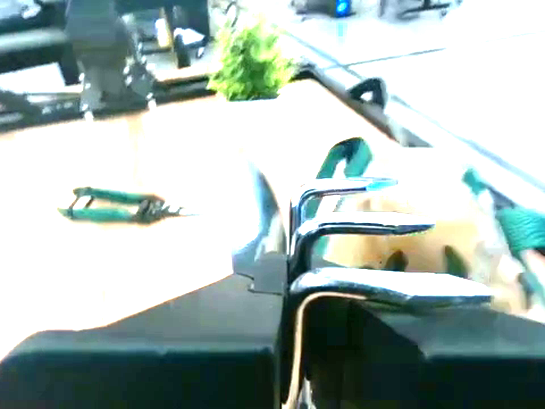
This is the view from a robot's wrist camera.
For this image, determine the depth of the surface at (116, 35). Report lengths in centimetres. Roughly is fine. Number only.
57
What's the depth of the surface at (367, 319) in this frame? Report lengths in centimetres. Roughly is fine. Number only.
6
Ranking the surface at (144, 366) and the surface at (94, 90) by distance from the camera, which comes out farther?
surface at (94, 90)
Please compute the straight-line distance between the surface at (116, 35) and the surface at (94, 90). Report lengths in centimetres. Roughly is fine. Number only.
11
